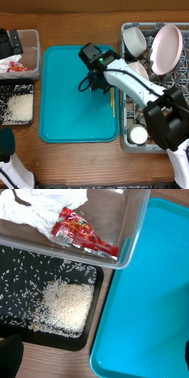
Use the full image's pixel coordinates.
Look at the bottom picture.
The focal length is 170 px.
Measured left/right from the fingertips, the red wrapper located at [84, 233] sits 3.9 cm to the left.
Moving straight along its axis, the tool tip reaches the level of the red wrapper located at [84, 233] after 26.6 cm.
